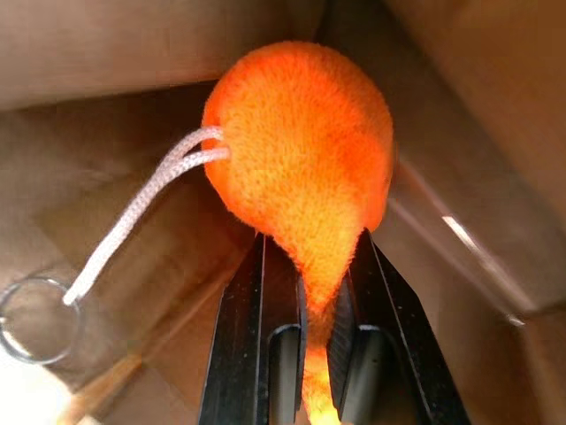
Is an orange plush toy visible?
Yes.
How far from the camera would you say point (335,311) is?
7.0 centimetres.
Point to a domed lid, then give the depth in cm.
No domed lid in view.
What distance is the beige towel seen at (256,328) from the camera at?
Beige towel not found.
